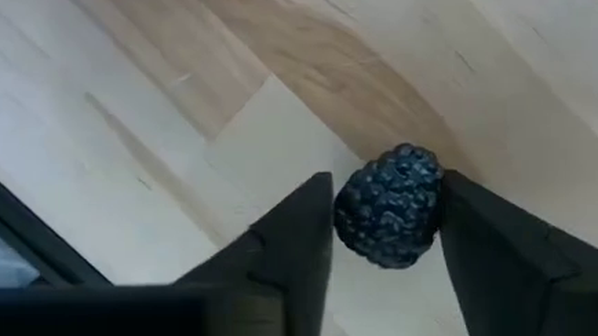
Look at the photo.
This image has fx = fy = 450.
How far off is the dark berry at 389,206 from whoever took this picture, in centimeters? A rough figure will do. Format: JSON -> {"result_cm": 10}
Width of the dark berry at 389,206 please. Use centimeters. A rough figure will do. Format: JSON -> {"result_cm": 2}
